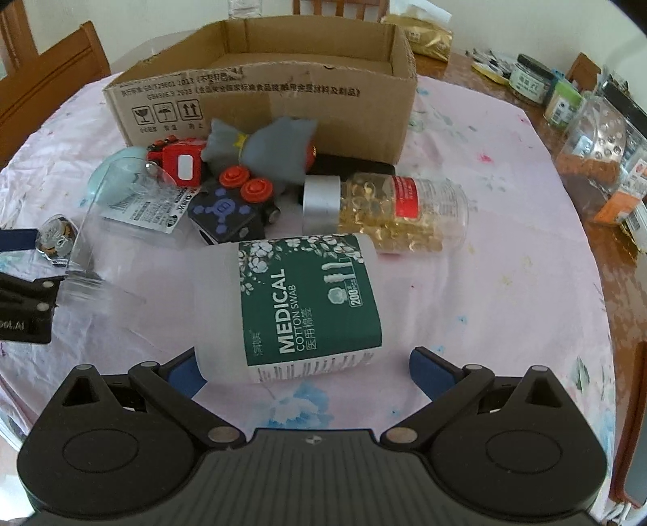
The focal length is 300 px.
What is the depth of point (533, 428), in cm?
4.9
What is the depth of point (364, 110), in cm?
17.5
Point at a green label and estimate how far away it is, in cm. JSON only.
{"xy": [306, 293], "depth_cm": 12.1}
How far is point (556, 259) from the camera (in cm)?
18.4
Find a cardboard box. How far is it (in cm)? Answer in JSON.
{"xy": [344, 73], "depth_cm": 15.4}
